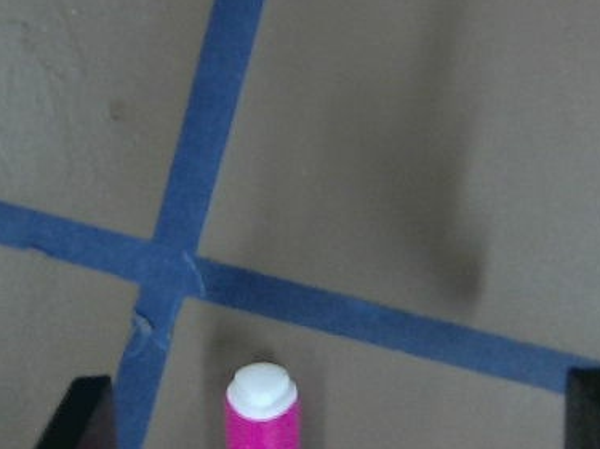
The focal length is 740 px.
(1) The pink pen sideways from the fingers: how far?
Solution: 1.5 centimeters left
